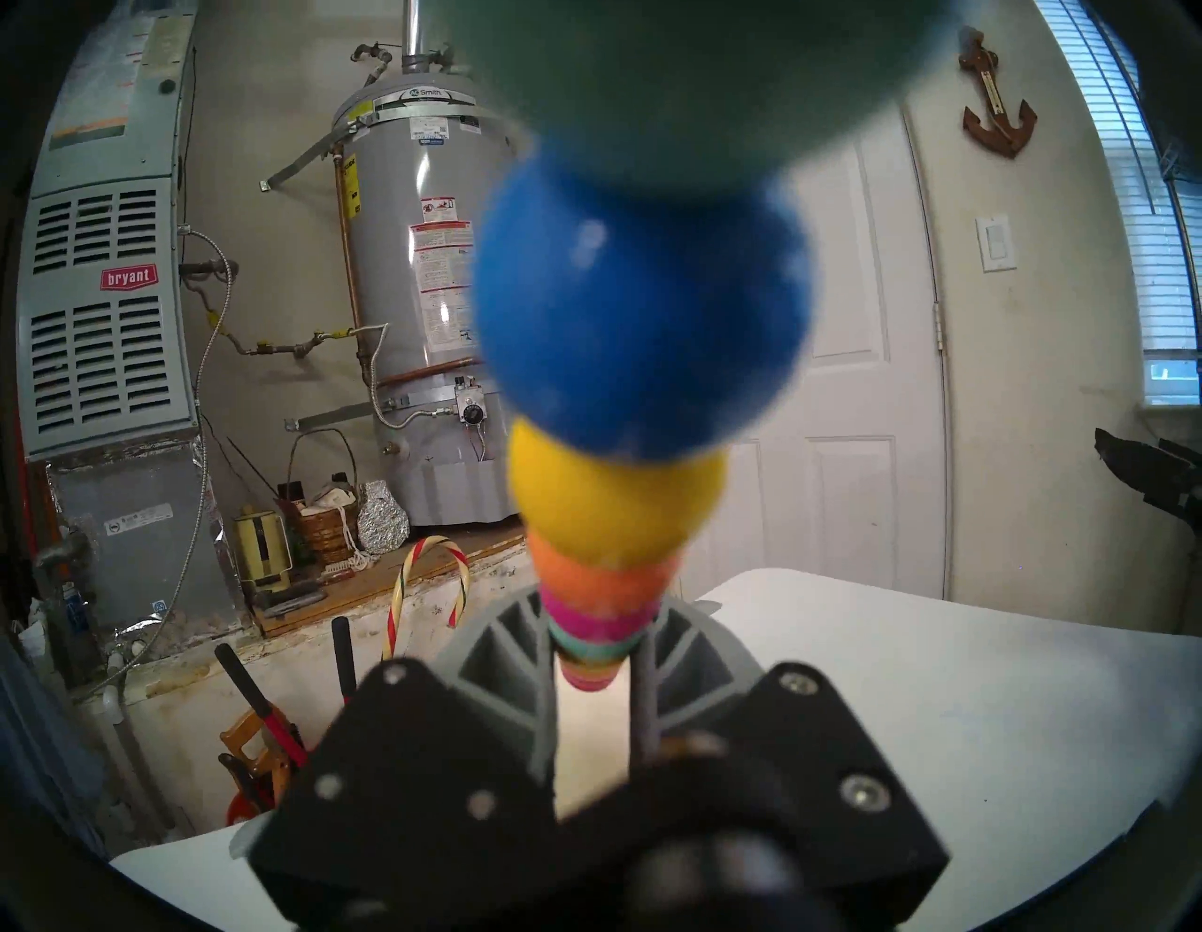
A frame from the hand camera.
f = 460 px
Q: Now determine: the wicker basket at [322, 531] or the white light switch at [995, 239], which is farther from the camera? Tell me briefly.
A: The wicker basket, I'd say.
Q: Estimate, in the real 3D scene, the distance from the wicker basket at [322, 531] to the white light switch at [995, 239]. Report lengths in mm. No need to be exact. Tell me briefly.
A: Around 1742mm, point to point.
